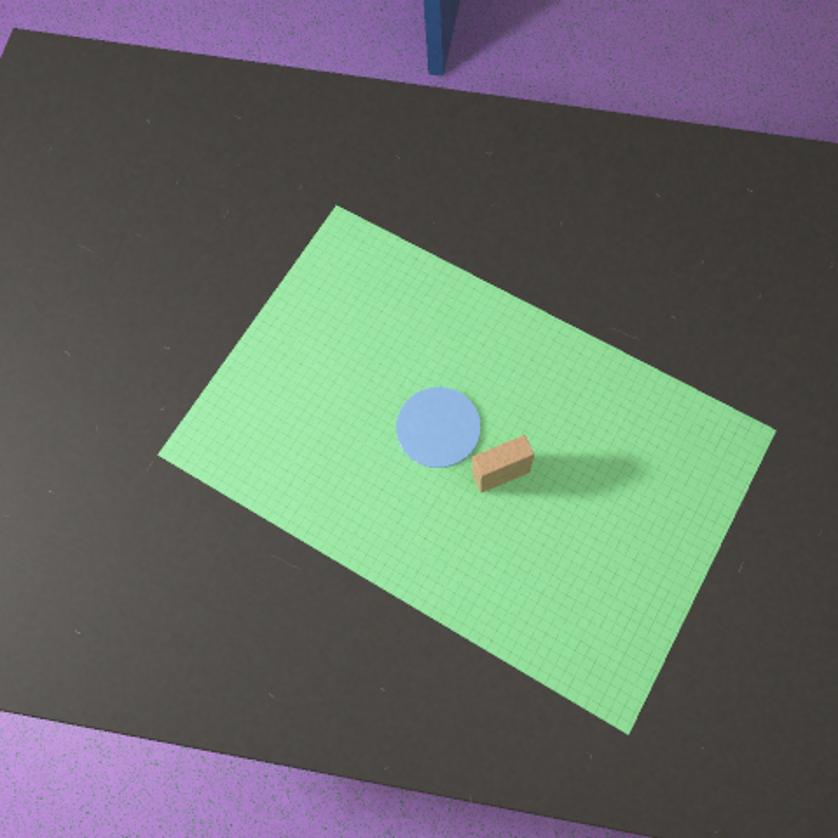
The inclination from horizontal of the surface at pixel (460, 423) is 0 degrees.
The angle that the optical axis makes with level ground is 71 degrees.
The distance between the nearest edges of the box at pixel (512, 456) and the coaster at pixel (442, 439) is 0.019 meters.
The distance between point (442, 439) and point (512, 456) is 0.105 meters.
